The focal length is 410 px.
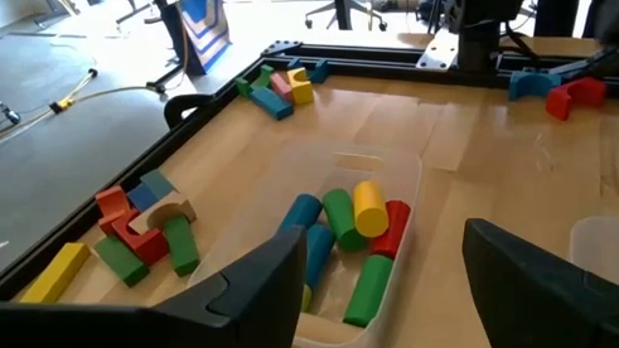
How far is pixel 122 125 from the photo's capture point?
8.660 ft

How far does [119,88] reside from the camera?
308.3cm

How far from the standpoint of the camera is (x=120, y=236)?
439mm

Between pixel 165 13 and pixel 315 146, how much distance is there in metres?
2.727

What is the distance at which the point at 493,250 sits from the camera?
0.085 m

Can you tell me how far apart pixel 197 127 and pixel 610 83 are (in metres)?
0.574

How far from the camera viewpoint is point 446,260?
36.7 centimetres

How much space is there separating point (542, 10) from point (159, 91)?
2625 millimetres

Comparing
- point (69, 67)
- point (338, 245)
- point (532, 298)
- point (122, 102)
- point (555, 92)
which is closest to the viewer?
point (532, 298)

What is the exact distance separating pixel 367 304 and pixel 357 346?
34mm

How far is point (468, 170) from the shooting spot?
0.450 m

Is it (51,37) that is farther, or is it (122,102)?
(51,37)

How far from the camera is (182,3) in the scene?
279.3 cm

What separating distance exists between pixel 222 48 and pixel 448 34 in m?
2.746

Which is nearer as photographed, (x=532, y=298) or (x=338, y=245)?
(x=532, y=298)

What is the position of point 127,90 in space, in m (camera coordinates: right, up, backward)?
(-1.324, 0.615, -3.057)

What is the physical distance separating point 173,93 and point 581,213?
281.4 centimetres

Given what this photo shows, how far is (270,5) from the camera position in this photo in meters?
3.777

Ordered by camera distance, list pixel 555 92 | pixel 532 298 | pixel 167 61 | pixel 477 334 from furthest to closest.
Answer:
pixel 167 61 > pixel 555 92 > pixel 477 334 > pixel 532 298

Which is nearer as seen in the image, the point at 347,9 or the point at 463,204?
the point at 463,204

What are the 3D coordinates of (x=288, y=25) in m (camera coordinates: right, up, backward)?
(-0.170, 1.208, -3.325)

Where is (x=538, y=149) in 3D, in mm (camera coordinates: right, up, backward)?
(266, 28, -454)

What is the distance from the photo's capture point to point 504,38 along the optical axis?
635 millimetres
